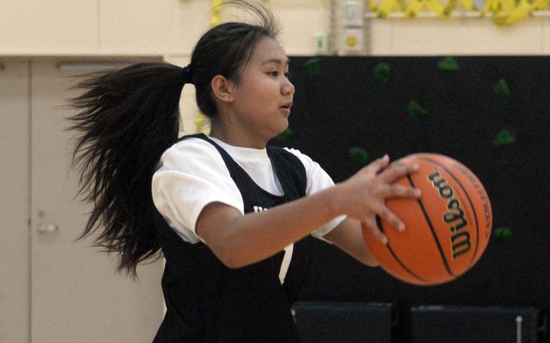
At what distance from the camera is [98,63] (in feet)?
35.1

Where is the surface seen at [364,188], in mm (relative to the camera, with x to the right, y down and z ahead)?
(175, 34, 3107)

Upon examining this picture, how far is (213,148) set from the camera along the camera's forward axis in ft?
12.9

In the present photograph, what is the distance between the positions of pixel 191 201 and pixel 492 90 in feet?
21.0

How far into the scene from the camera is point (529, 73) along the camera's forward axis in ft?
31.9

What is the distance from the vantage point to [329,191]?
3191 mm

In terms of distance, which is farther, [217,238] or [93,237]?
[93,237]

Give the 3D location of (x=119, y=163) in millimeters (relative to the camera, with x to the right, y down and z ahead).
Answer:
(-463, -24, 4715)

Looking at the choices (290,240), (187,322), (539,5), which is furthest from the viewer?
(539,5)

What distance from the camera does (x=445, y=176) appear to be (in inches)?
145

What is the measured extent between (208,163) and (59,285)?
7.33 metres

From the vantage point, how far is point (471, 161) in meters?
9.90

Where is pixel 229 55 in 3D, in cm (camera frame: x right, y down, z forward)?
(-12, -31, 422)

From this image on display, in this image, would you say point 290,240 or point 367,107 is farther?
point 367,107

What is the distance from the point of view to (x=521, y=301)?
9859 mm

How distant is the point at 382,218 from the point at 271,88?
0.76 m

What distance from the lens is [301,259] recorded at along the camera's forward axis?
4.39 meters

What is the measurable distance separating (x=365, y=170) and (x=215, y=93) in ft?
3.76

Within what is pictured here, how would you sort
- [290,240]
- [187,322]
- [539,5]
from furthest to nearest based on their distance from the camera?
[539,5] > [187,322] > [290,240]

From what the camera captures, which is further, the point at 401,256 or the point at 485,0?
the point at 485,0

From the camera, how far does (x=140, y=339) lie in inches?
428

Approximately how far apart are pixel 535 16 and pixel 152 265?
318 cm

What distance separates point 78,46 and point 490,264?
3.04 metres
